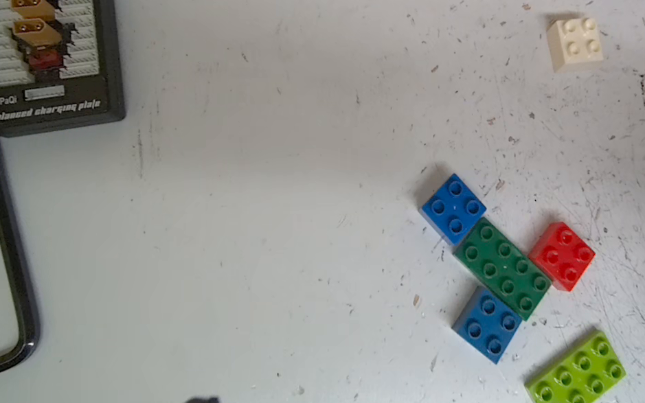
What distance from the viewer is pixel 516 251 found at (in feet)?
0.94

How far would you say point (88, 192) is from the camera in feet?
1.07

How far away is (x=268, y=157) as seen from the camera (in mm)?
318

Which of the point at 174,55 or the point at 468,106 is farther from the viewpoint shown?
the point at 174,55

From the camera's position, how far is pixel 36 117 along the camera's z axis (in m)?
0.32

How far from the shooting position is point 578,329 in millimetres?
288

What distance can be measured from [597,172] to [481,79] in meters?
0.11

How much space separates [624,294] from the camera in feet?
0.94

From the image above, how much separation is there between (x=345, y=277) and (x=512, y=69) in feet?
0.60

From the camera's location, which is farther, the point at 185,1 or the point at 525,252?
the point at 185,1

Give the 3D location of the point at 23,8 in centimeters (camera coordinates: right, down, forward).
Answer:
(-16.6, -10.7, 31.4)

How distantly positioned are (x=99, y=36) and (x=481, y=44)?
0.804 ft

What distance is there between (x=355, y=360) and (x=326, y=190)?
0.10 metres

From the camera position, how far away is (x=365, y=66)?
1.046ft

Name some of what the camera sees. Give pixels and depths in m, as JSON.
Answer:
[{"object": "charging board", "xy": [36, 4], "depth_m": 0.316}, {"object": "dark green long brick", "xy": [503, 266], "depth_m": 0.287}, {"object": "blue square", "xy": [453, 207], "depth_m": 0.286}, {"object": "red square", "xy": [562, 254], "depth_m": 0.277}, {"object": "hex key", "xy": [3, 217], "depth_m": 0.322}]

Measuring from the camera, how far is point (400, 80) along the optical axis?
31.6 cm

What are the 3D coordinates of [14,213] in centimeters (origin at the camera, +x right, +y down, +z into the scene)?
(-17.2, 0.4, 32.8)
